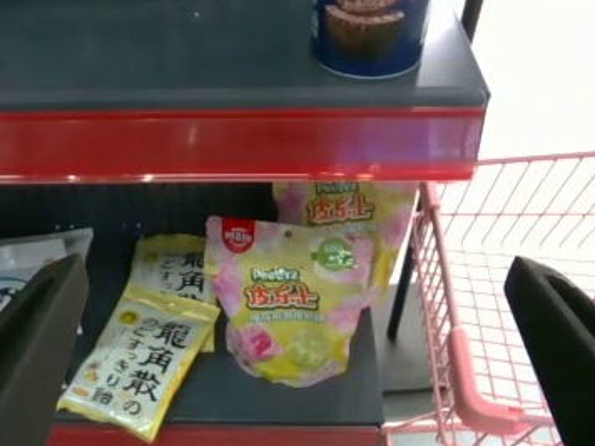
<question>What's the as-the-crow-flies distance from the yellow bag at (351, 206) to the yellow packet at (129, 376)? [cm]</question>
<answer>~33.0 centimeters</answer>
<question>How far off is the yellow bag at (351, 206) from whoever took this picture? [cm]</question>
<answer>~65.2 centimeters</answer>
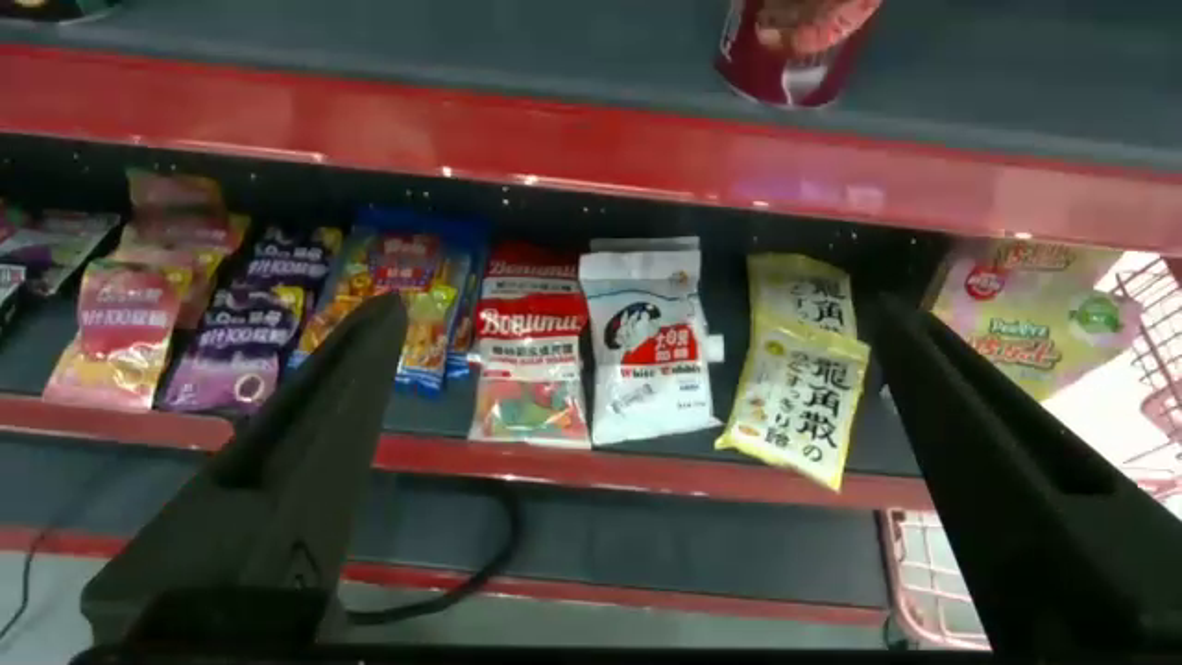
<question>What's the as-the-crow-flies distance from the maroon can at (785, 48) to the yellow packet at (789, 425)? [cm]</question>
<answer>~45.3 centimeters</answer>
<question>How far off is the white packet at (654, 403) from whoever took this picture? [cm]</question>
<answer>~64.9 centimeters</answer>
